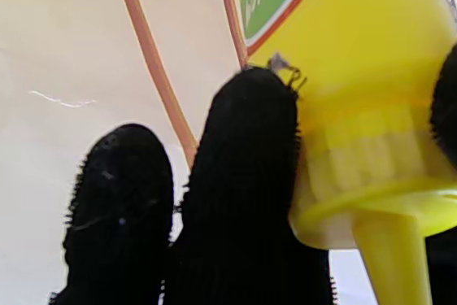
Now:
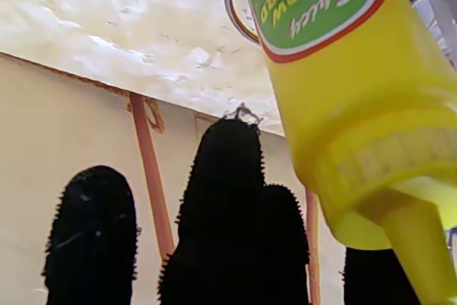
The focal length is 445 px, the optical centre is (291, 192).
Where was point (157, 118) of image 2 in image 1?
out of view
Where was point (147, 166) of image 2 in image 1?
out of view
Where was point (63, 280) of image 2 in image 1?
on the gripper
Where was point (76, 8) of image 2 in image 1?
out of view
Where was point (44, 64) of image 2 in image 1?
out of view
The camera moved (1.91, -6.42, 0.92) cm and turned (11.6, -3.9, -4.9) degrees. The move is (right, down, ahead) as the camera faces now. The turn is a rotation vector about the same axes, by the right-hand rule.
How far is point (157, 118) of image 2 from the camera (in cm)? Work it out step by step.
Same point in image 1: out of view, so can't triangulate
Depth ≈ 33.5 cm
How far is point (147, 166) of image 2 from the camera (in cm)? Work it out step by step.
Same point in image 1: out of view, so can't triangulate
Depth ≈ 31.3 cm
